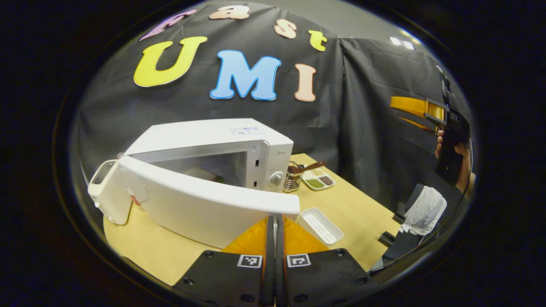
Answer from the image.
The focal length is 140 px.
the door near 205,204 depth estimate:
14 cm
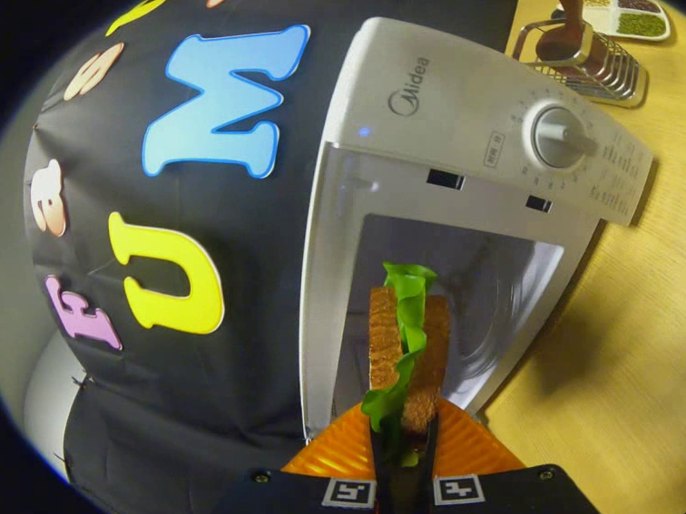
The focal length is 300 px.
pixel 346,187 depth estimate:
15 cm
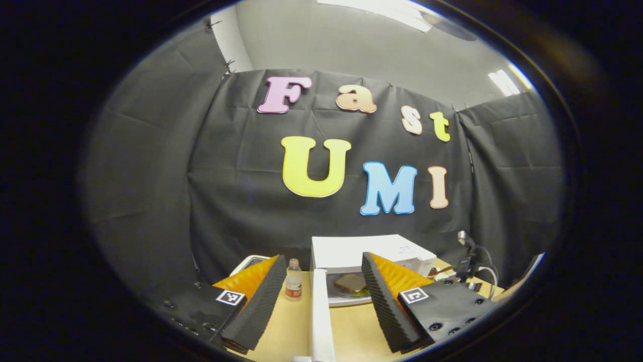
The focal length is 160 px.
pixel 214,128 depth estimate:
68 cm
